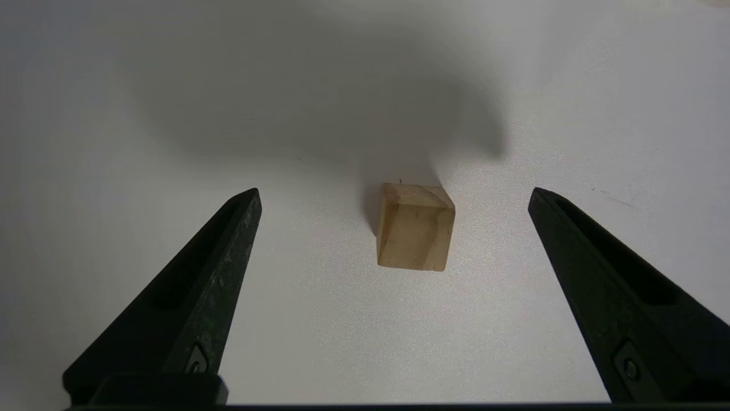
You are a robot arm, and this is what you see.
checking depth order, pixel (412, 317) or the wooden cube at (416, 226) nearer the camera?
The closer one is the wooden cube at (416, 226).
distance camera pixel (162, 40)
About 5.2 inches.
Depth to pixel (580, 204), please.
Estimated at 6.0 inches.
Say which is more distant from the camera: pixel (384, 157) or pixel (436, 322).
It's pixel (436, 322).
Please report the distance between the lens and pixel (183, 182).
6.0 inches.
